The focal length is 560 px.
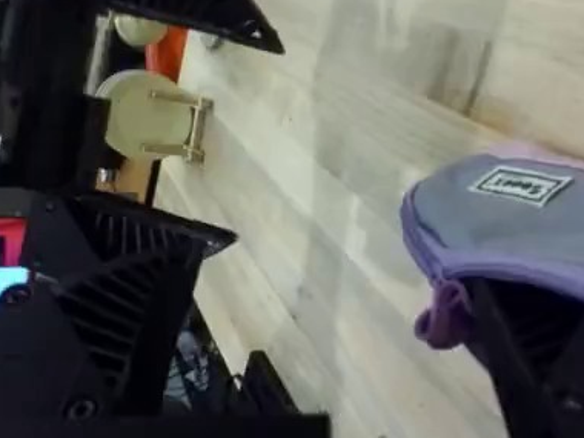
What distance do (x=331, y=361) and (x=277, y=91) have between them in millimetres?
269

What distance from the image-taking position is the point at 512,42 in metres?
0.307

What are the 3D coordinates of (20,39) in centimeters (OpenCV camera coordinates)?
(-12.3, -8.2, 26.2)

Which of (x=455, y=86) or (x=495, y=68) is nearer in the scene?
(x=495, y=68)

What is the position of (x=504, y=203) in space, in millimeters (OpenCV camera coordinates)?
(83, -6, 214)

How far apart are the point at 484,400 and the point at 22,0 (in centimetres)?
31.0

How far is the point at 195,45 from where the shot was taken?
2.586ft

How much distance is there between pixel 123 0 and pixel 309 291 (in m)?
0.291

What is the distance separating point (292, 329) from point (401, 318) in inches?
6.00

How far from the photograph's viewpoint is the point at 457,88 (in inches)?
13.54

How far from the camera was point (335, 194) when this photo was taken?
1.506ft

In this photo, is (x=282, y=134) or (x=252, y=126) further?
(x=252, y=126)

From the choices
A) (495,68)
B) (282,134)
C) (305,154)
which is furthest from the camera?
(282,134)

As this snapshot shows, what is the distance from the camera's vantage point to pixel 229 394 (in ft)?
1.969

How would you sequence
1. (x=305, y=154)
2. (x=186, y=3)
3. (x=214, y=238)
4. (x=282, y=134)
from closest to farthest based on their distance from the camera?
(x=186, y=3) < (x=214, y=238) < (x=305, y=154) < (x=282, y=134)

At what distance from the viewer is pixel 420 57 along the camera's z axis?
37.5 centimetres

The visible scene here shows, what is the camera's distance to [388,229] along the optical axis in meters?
0.396

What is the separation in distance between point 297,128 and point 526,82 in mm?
254

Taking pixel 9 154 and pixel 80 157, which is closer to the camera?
pixel 9 154

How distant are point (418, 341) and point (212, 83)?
0.478 meters

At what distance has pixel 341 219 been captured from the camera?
0.448 meters

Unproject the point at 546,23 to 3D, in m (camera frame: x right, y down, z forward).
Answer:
(0.135, -0.103, 0.288)

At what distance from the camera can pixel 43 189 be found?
0.288 meters
